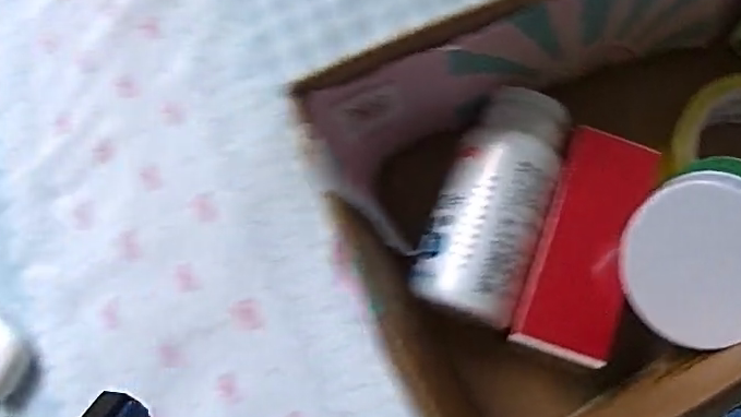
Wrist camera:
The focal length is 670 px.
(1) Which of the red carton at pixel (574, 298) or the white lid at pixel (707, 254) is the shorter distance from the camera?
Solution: The white lid, I think.
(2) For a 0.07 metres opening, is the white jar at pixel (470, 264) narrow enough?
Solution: Yes
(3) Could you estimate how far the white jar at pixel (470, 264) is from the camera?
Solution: Around 11.0 inches.
